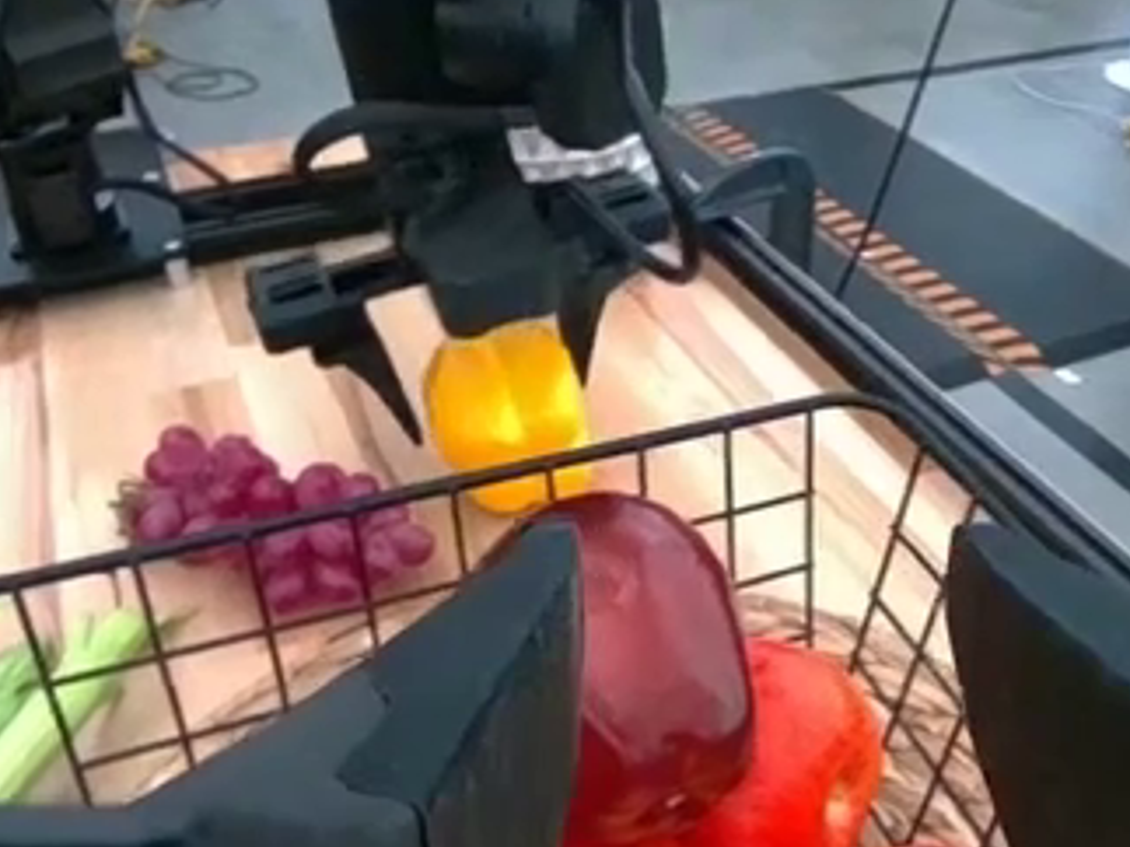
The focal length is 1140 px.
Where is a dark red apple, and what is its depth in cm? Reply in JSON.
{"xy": [662, 645], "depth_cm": 27.8}
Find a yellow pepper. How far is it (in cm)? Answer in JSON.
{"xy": [509, 411], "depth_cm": 49.1}
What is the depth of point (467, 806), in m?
0.067
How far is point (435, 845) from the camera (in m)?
0.061
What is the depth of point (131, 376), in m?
0.598
